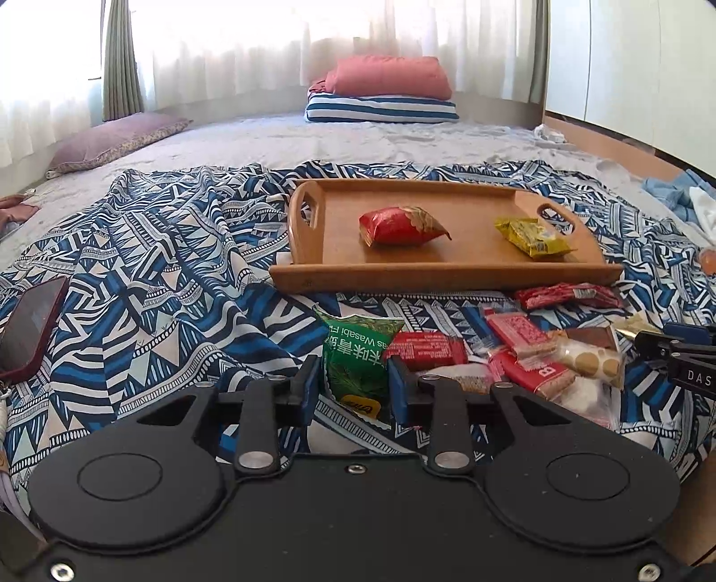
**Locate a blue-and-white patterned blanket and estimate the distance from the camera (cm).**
column 148, row 268, 28.5 centimetres

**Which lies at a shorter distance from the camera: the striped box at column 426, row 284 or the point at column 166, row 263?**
No striped box visible

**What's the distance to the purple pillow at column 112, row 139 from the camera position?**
99.4 centimetres

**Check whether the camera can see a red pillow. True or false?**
True

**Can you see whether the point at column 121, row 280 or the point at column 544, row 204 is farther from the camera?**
The point at column 544, row 204

